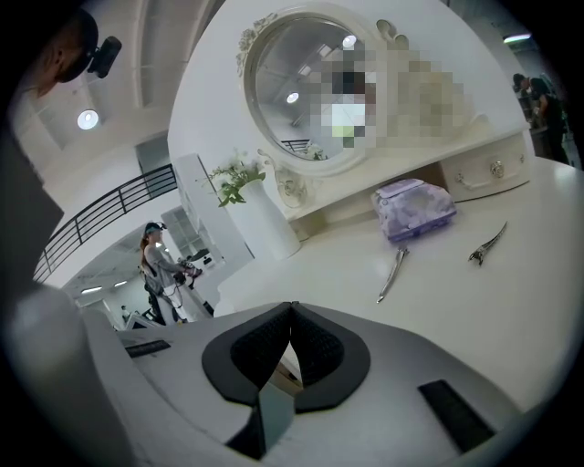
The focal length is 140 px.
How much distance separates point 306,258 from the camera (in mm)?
321

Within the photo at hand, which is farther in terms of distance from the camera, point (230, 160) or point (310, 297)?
point (230, 160)

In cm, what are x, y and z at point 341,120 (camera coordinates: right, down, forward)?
(14.1, -32.3, 31.9)

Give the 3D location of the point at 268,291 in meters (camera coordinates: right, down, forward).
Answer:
(-0.049, 0.120, 0.268)

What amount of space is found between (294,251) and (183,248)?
3.777m

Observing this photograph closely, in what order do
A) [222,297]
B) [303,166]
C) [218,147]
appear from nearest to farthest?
1. [222,297]
2. [303,166]
3. [218,147]

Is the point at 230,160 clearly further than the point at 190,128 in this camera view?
No

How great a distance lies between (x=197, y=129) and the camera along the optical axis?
0.904m

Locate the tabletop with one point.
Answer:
[438,301]

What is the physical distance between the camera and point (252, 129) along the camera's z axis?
0.505 meters

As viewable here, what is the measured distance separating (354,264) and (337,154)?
320 millimetres

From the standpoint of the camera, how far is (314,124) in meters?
0.377

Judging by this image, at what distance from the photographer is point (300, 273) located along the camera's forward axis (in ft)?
0.881

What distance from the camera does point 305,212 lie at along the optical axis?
39.7cm

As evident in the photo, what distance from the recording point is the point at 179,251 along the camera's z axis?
2749mm

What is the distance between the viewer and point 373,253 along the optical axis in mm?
192

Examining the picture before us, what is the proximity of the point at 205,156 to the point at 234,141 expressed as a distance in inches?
23.86

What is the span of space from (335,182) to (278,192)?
0.867 ft
